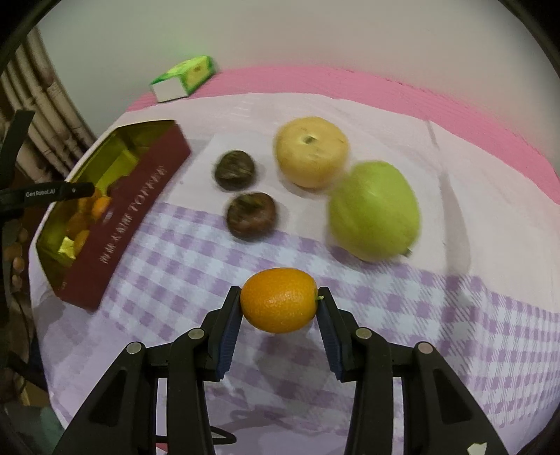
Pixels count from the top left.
Input: Tell me how far it is between the point at 145,236 and the checked cloth at 182,280. Measure in cm.
Output: Approx. 7.2 centimeters.
Input: Along the viewing direction, how far away is the checked cloth at 182,280 (cm)?
Output: Approx. 16.4 centimeters.
Input: Next: the point at 312,343 or the point at 360,78, which is closer to the camera?
Output: The point at 312,343.
Input: Depth estimate for the point at 145,236, please. Measure in cm.
Output: Approx. 19.1 centimeters.
Input: Estimate depth: the point at 238,273. Measure in cm.
Output: Approx. 16.2 centimeters.
